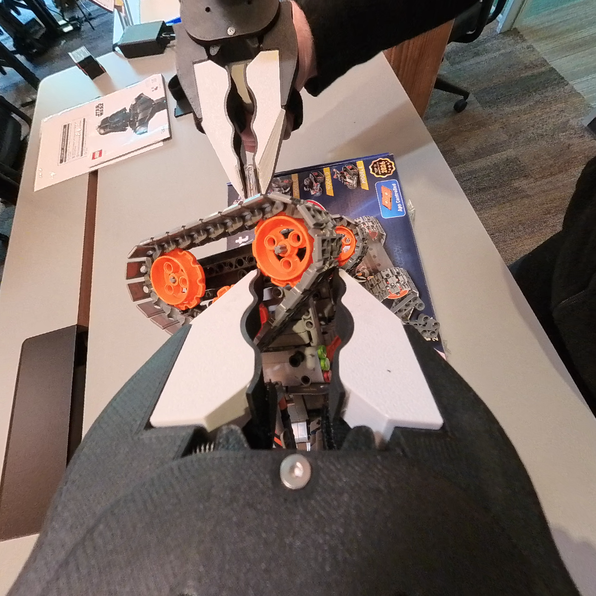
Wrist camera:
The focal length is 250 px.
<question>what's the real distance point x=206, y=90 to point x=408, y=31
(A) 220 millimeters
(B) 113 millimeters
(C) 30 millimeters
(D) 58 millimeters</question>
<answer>A</answer>
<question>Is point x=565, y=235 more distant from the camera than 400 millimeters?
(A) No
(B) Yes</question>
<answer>A</answer>
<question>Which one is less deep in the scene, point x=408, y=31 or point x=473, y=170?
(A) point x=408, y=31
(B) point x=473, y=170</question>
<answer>A</answer>
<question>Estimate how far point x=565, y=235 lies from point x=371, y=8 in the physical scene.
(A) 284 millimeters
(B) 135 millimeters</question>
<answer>A</answer>
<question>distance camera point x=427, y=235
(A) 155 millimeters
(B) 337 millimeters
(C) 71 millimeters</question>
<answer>B</answer>
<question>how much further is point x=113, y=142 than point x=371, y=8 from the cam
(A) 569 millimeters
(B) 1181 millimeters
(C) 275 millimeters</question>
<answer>C</answer>
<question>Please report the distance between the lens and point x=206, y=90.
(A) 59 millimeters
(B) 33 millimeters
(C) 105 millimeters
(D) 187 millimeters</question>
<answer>D</answer>
